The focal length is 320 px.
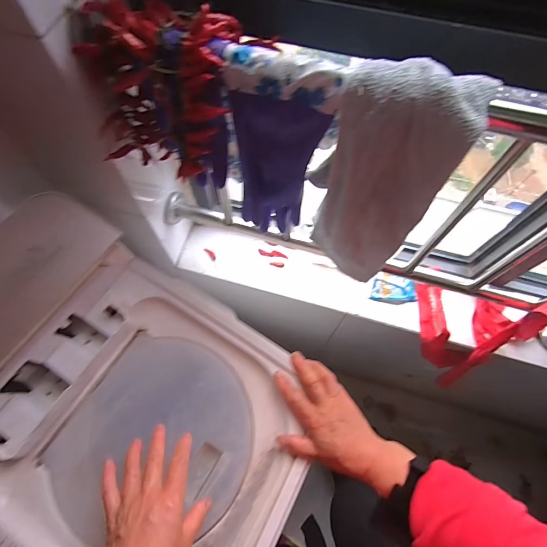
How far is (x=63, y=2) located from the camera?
0.336m

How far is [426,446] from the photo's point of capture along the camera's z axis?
3.915ft

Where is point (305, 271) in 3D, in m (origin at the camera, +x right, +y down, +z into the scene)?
(0.076, -0.005, 0.771)

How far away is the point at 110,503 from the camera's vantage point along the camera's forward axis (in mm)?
323

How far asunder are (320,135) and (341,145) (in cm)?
2.8

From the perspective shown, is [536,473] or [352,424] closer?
[352,424]

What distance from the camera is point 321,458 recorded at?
0.391m

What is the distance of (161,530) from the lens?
0.985 feet

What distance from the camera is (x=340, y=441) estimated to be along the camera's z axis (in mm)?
384

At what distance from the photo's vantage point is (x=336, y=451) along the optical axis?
38.1cm

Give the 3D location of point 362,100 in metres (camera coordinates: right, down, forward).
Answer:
(0.091, -0.176, 0.331)

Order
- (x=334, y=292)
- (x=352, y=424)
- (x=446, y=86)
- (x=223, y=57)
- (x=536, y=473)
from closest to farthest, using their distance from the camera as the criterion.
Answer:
(x=446, y=86) → (x=223, y=57) → (x=352, y=424) → (x=334, y=292) → (x=536, y=473)

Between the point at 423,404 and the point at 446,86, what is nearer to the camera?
the point at 446,86

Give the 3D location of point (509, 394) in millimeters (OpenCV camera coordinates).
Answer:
(909, 467, 1250)

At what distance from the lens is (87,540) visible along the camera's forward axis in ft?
1.210

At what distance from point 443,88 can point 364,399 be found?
118.4 centimetres

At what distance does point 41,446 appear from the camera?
0.410 m

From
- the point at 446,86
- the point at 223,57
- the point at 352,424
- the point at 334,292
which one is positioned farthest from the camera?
the point at 334,292

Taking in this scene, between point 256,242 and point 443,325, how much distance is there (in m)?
0.463

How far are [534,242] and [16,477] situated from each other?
30.17 inches

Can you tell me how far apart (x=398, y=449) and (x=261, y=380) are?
0.187m

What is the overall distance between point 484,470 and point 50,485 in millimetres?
1319

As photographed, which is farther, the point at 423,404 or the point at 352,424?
the point at 423,404
